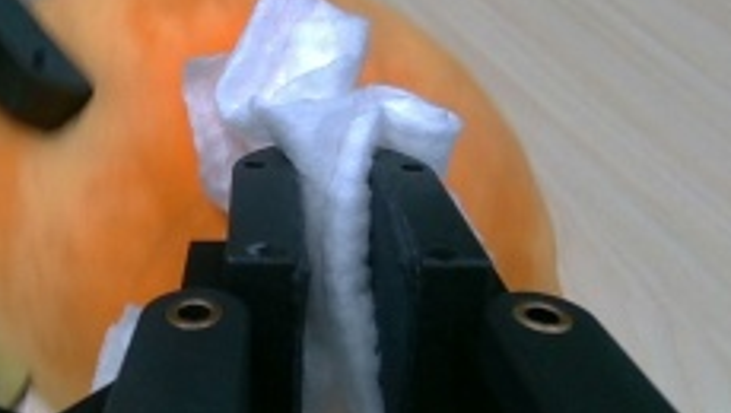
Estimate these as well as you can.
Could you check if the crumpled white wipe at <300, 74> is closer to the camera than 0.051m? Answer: no
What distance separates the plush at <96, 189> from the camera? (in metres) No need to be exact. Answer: 0.10m
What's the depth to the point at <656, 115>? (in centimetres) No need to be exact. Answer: 28cm
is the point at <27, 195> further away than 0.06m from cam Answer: yes
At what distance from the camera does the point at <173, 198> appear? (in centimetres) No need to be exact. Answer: 10cm
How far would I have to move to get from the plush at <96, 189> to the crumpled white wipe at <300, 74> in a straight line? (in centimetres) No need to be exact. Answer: 4cm
